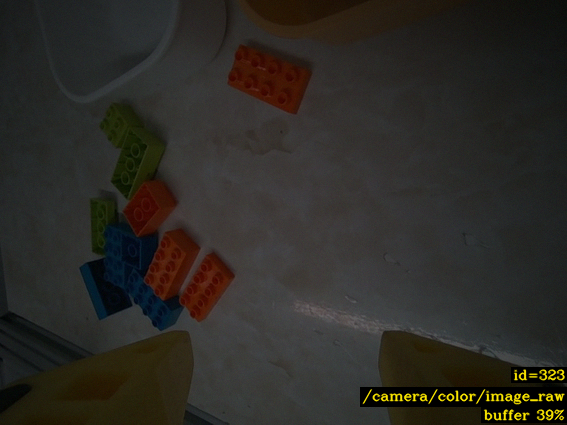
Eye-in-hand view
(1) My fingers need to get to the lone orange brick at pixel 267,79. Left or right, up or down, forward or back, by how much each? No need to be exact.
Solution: 11 millimetres to the left, then 52 millimetres up, then 205 millimetres forward.
